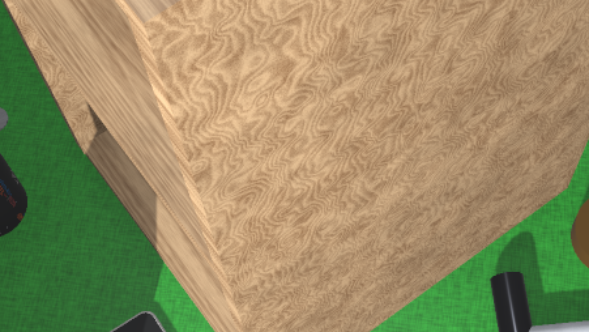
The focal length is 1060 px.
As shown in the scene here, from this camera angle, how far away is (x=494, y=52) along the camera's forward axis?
55.7 cm

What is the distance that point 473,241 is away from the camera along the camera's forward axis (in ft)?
2.717

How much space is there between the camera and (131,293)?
0.868 m

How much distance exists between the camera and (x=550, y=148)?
763 millimetres

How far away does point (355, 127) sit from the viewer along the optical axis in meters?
0.518

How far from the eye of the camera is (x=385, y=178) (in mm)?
598

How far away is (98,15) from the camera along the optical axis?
66.3 cm
